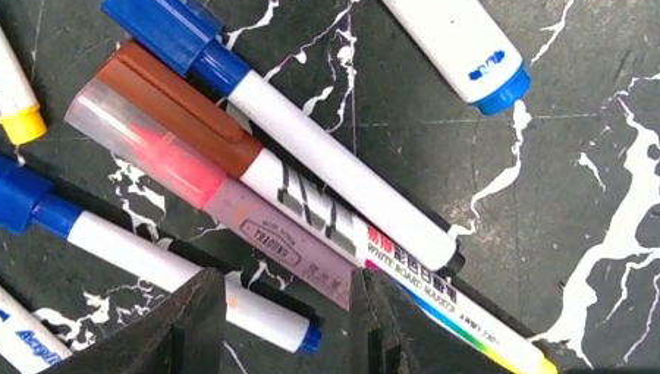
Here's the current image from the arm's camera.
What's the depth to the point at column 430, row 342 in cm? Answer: 9.4cm.
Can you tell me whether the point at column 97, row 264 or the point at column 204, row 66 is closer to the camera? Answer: The point at column 204, row 66.
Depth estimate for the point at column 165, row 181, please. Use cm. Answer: 15.3cm.
